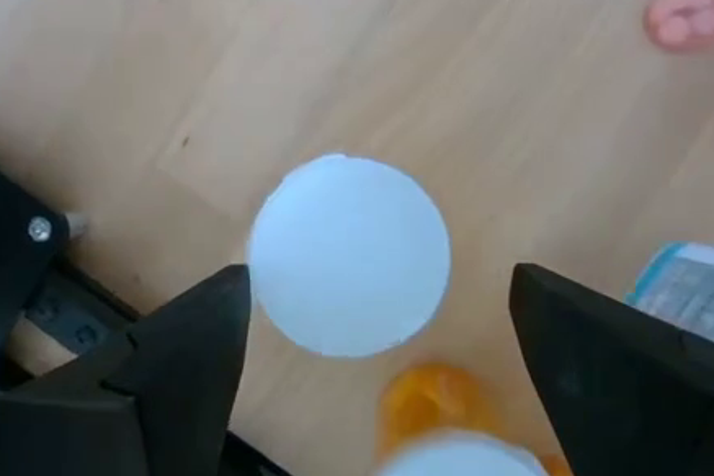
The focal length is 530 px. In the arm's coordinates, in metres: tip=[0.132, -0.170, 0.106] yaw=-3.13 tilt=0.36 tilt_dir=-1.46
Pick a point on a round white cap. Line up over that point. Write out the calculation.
Round white cap: pixel (348, 238)
Where the gripper would land: (373, 285)
Offset right in the picture ≈ -0.005 m
Offset up in the picture ≈ 0.011 m
Picture right, in the arm's axes = (cos(yaw), sin(yaw)) = (cos(-3.13), sin(-3.13)) = (-1.000, -0.012)
Picture up, in the arm's axes = (-sin(yaw), cos(yaw)) = (0.012, -1.000)
Move = offset right * picture right + offset up * picture up = -0.005 * (-1.000, -0.012) + 0.011 * (0.012, -1.000) = (0.005, -0.011) m
Target = tip + move = (0.132, -0.170) + (0.005, -0.011) = (0.137, -0.181) m
Length of the move = sqrt(0.005^2 + (-0.011)^2) = 0.012 m
Lined up to begin with (within 0.02 m)? 0.012 < 0.02, so yes
